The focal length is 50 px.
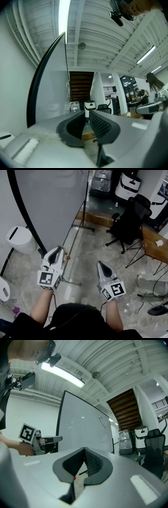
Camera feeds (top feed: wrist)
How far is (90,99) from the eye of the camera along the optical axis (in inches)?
125.33

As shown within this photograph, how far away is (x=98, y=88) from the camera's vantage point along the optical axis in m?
2.25

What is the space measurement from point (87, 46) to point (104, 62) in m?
1.05

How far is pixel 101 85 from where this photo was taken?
82.34 inches

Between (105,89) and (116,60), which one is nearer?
(116,60)

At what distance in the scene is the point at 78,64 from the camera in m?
2.04

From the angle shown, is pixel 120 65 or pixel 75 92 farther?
pixel 75 92

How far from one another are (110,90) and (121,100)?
428.3 centimetres

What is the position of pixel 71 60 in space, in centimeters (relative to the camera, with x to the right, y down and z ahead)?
(-50.4, -97.5, 189.0)

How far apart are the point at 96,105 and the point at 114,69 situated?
2.15 metres

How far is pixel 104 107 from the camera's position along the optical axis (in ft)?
4.71

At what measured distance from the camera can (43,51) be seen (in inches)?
51.26

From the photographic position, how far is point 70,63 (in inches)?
80.49

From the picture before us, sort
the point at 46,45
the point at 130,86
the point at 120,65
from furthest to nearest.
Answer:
the point at 130,86 → the point at 120,65 → the point at 46,45

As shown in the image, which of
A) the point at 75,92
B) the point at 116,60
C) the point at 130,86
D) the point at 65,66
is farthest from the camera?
the point at 130,86

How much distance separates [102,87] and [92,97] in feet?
3.50

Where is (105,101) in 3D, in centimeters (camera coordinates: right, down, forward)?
(86.0, 69.2, 183.2)

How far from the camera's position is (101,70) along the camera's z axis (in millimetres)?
2210

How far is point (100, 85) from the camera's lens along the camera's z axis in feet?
6.95

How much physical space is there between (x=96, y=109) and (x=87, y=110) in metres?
0.50

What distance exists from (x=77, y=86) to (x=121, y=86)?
7.459 ft

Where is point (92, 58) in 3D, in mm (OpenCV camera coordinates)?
(322, -1015, 1864)

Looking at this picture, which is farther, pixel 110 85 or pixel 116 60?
pixel 110 85
